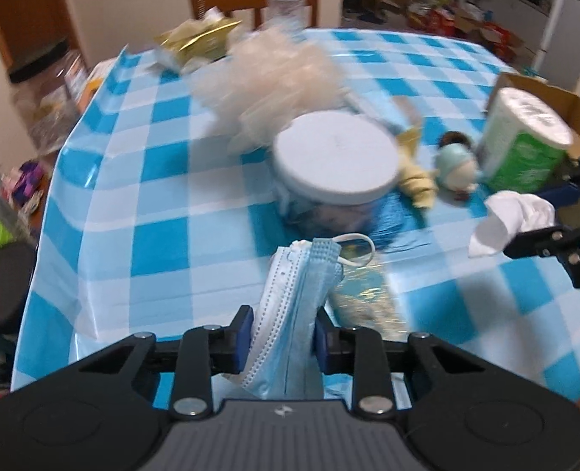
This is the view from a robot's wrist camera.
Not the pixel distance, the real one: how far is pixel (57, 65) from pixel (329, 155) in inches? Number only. 13.7
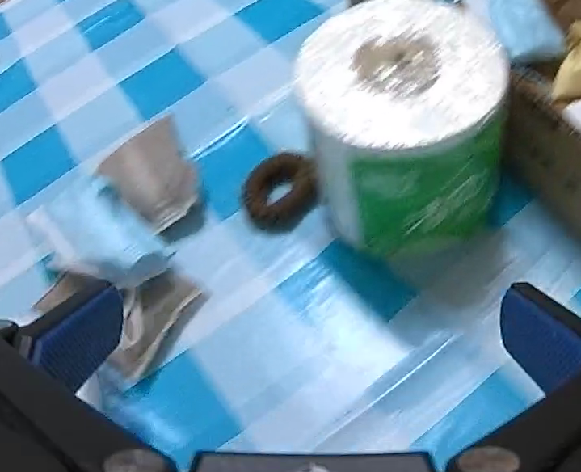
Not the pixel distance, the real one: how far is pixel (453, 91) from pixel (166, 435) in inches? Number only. 8.5
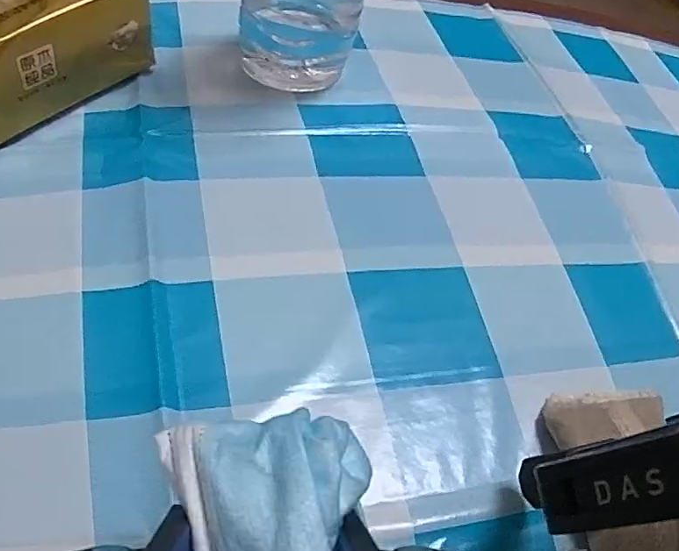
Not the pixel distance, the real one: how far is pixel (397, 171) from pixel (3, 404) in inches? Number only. 8.3
